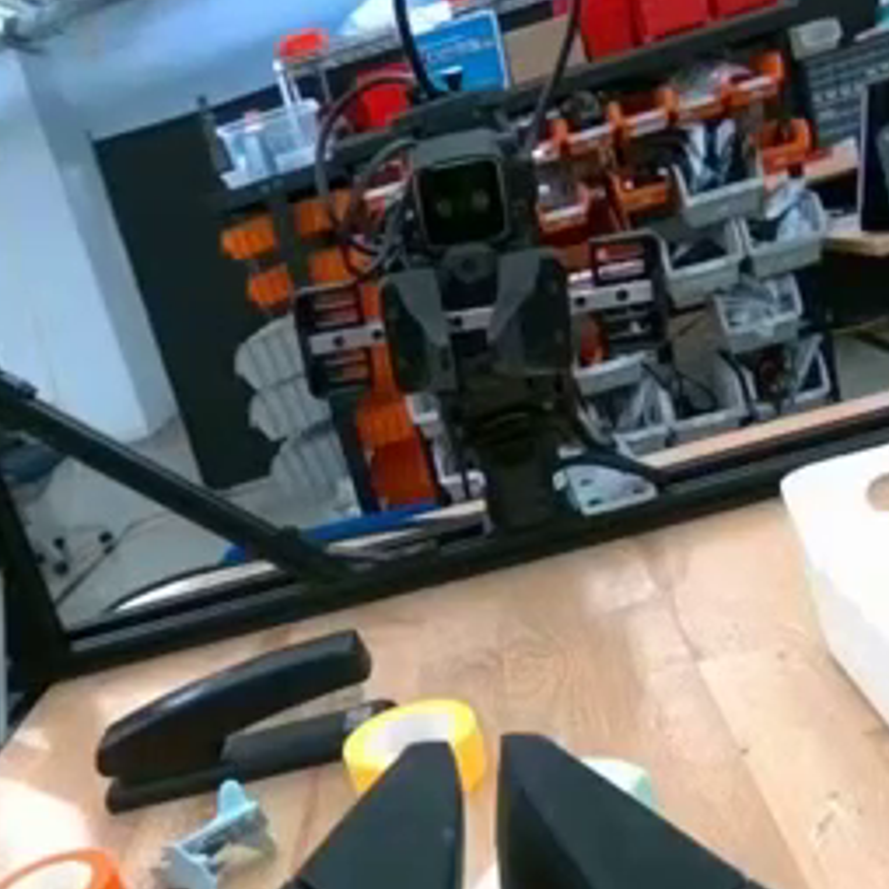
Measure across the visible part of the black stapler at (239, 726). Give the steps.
Real size ~ 5.4 cm
Edge pixels: (224, 673), (255, 777)
Apparent size = sqrt((255 - 224)**2 + (777 - 673)**2) = 109 px
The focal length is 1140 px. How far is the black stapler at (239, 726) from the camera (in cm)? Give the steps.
Distance from the camera = focal length * real size / apparent size = 1140 * 5.4 / 109 = 56.5 cm
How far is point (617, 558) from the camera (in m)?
0.708
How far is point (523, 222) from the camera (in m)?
0.574
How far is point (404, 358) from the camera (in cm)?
56.5
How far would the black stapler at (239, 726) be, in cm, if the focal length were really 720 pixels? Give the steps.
Distance from the camera = focal length * real size / apparent size = 720 * 5.4 / 109 = 35.7 cm
